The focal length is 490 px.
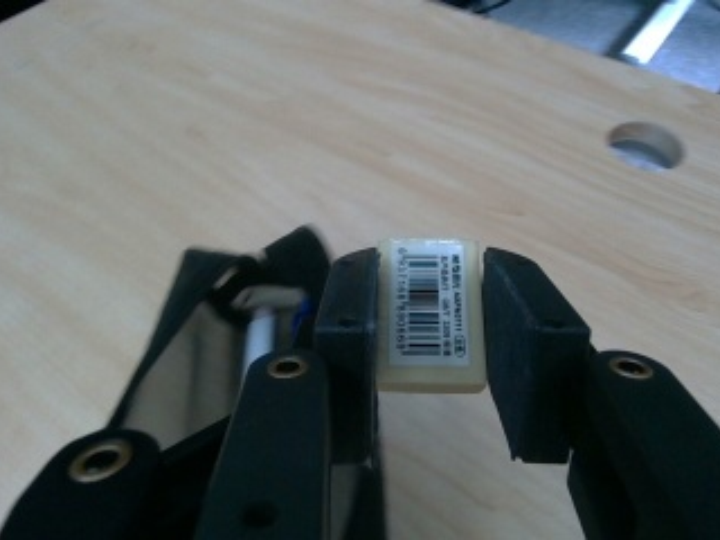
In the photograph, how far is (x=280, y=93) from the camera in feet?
1.259

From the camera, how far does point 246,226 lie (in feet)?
1.011

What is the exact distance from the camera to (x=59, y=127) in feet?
1.239

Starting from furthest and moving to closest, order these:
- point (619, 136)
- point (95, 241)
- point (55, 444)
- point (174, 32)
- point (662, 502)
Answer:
point (174, 32) → point (619, 136) → point (95, 241) → point (55, 444) → point (662, 502)

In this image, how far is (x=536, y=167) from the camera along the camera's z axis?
1.047 ft

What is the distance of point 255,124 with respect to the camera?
0.363 meters

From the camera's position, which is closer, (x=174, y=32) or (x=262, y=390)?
(x=262, y=390)

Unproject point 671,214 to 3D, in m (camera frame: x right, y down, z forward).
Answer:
(0.191, -0.034, 0.289)

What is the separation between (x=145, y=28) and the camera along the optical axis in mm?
454

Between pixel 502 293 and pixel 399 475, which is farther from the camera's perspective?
pixel 399 475

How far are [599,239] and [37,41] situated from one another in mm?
502

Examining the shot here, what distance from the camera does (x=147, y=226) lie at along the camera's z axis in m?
0.314

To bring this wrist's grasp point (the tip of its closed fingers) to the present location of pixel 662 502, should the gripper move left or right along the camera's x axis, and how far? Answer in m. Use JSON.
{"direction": "right", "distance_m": 0.017}

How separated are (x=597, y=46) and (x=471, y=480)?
1.522m

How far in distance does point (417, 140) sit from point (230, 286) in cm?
17.3

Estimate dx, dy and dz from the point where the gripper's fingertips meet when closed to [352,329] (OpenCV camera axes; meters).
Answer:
(-0.015, 0.003, -0.035)

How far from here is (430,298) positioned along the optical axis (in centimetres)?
10.6

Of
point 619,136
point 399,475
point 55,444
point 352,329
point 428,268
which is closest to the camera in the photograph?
point 352,329

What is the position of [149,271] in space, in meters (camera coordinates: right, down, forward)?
(-0.124, 0.001, 0.294)

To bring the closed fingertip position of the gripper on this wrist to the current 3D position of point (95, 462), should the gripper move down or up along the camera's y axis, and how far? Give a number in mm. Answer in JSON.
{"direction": "down", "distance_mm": 17}

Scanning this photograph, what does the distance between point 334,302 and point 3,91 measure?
1.508ft

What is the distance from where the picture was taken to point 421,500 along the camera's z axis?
211 millimetres

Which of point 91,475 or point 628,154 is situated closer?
point 91,475

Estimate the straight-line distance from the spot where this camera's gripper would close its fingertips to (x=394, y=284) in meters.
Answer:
0.007

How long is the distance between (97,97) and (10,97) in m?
0.074

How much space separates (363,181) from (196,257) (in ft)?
0.451

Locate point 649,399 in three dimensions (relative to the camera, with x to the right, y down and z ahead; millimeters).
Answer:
(38, 17, 63)
